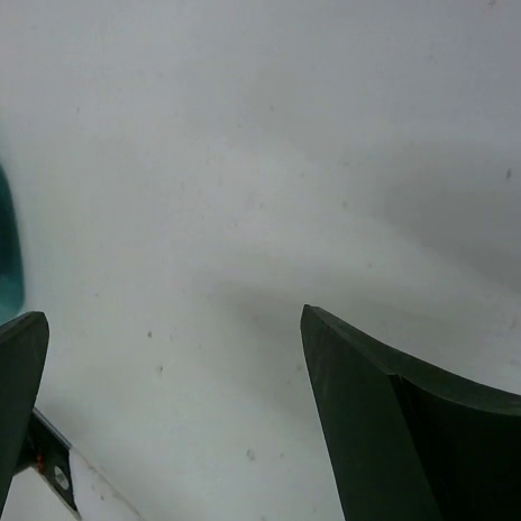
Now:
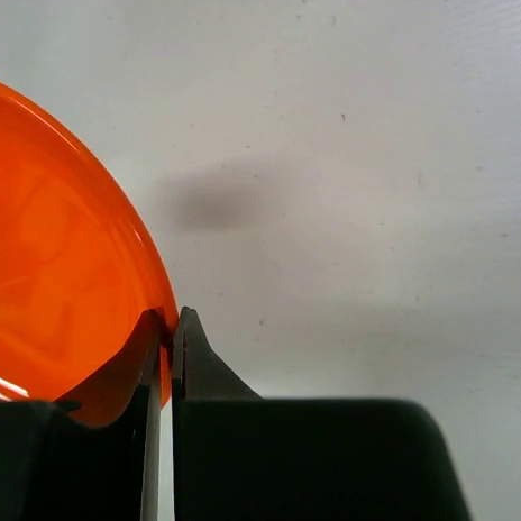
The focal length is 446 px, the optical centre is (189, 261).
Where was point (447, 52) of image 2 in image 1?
out of view
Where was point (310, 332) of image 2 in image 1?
hidden
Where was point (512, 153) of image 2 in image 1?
out of view
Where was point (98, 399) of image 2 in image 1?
on the gripper
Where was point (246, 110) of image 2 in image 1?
[353, 118]
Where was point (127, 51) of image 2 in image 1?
out of view
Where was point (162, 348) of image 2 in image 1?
on the gripper
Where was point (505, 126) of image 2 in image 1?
out of view
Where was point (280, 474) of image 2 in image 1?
on the gripper
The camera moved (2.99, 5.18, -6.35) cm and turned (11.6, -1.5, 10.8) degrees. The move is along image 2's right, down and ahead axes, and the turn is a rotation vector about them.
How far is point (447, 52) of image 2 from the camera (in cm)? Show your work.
In image 1: out of view, so can't triangulate
Depth by eye ≈ 17.5 cm
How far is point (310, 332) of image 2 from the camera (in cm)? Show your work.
In image 1: hidden, so can't triangulate
Depth by eye ≈ 25.5 cm
